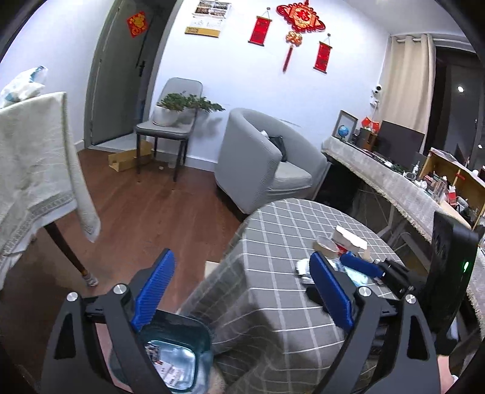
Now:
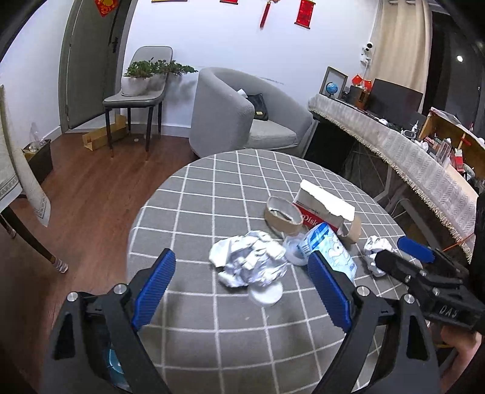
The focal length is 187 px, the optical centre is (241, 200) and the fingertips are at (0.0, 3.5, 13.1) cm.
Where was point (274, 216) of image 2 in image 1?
[323, 247]
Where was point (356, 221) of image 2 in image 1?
[367, 251]
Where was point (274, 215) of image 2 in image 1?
[323, 247]
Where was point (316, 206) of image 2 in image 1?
[343, 241]
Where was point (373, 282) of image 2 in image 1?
[377, 287]
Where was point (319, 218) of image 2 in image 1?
[344, 249]
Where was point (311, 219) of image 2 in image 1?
[339, 249]
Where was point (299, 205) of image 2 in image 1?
[333, 240]
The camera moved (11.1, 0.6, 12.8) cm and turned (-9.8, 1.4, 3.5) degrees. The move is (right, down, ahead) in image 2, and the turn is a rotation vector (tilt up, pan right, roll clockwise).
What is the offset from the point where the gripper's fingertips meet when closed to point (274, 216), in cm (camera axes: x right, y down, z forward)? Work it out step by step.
Same point in image 1: (323, 247)
Lens distortion: too large to triangulate
Depth ~ 20.4 cm
Right of the camera = (x - centre x) * depth / focal length = (274 - 241) * 20.4 / 187 = 3.6 cm
Down from the camera = (y - centre y) * depth / focal length = (216 - 200) * 20.4 / 187 = 1.7 cm
From the fingertips = (right, down, depth) - fingertips = (3.6, 1.7, 20.4) - (0.0, 3.5, 13.1) = (3.6, -1.8, 7.3) cm
Between the fingers? no
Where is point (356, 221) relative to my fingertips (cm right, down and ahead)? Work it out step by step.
Same point in image 1: (367, 251)
Lens distortion: too large to triangulate
Depth ~ 21.2 cm
Right of the camera ~ 15.2 cm
Down from the camera ~ 2.7 cm
From the fingertips = (right, down, depth) - fingertips = (15.2, 2.7, 21.2) - (0.0, 3.5, 13.1) = (15.2, -0.8, 8.1) cm
Between the fingers? no
